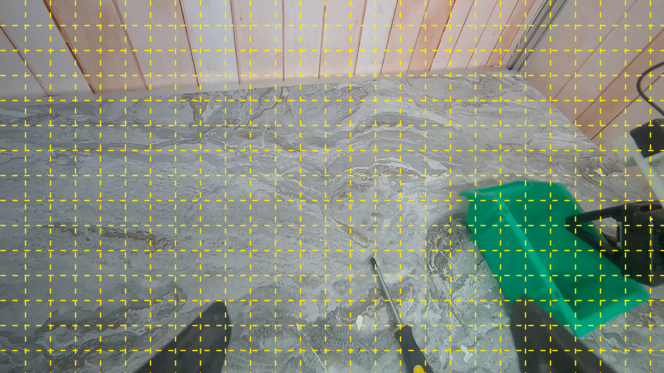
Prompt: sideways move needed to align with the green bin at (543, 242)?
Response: 251 mm right.

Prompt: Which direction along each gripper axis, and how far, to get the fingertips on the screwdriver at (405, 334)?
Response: 36 mm right / 198 mm down / 119 mm forward.

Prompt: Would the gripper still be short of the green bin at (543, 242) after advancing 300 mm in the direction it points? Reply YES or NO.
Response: NO.

